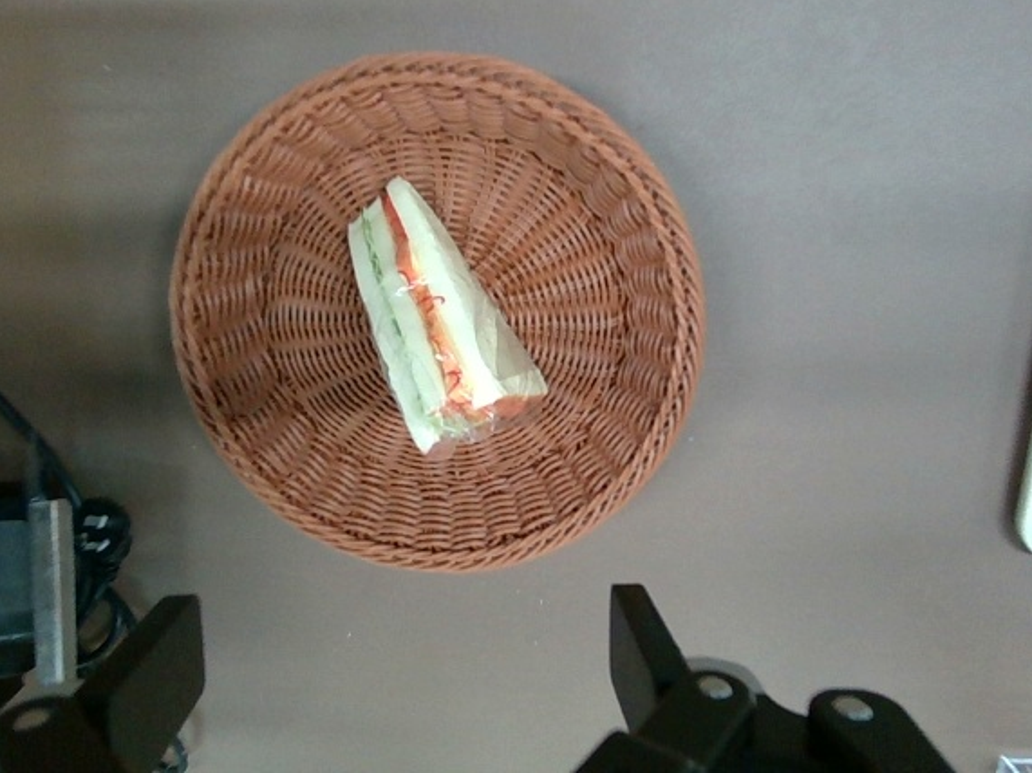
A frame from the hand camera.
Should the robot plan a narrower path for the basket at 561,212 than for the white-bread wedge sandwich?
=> no
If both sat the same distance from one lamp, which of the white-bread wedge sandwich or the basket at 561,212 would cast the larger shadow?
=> the basket
